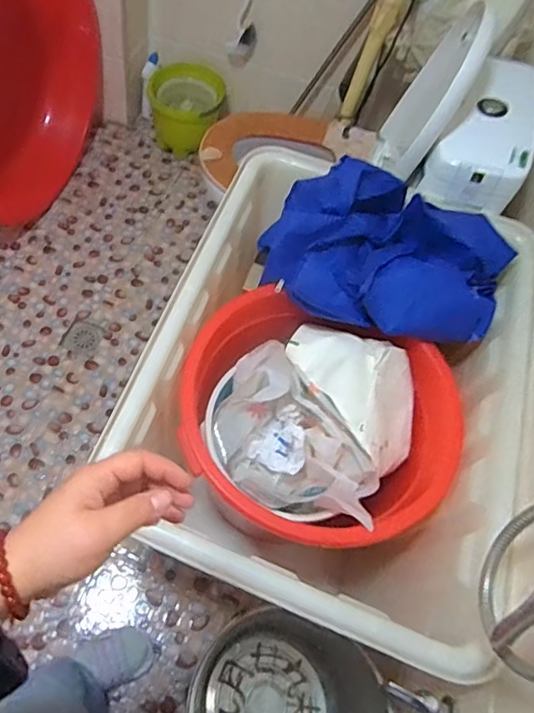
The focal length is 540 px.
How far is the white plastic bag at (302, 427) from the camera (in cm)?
99.4
